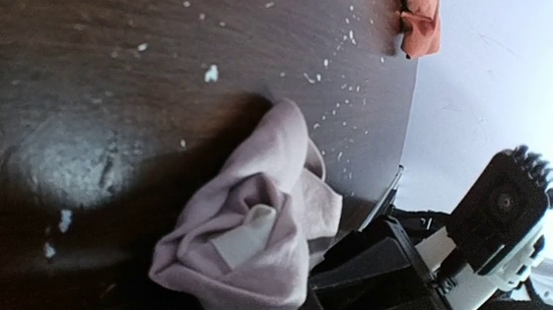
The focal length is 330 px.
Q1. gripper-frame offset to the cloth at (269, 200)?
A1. Right: 0.5 cm, then up: 3.3 cm, then forward: 0.5 cm.

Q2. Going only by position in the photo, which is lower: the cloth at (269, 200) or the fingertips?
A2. The fingertips.

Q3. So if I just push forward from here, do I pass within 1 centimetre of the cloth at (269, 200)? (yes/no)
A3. No.

